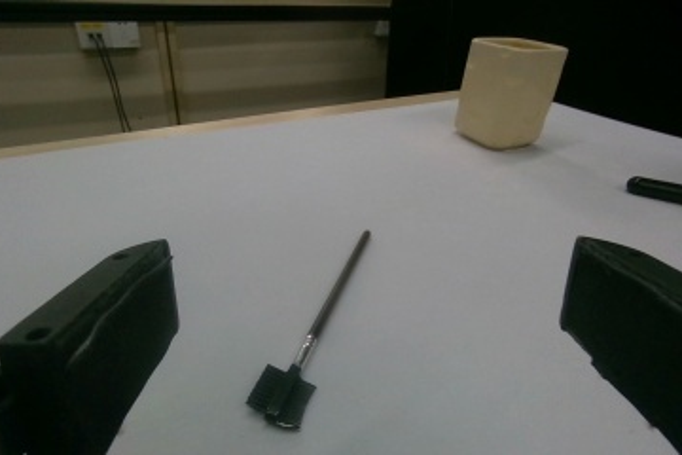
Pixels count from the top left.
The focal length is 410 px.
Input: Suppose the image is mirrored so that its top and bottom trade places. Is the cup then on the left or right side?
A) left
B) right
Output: B
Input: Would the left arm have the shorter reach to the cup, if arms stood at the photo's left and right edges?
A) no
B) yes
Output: A
